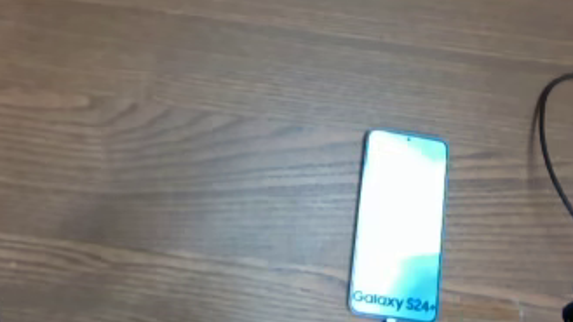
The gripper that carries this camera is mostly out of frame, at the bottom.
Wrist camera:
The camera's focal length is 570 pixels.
Measured left/right from the fingertips, the phone at x=401, y=199 sits 114 mm to the right.
The forward offset of the phone at x=401, y=199 from the gripper's fingertips along the gripper's pointing direction is 336 mm.
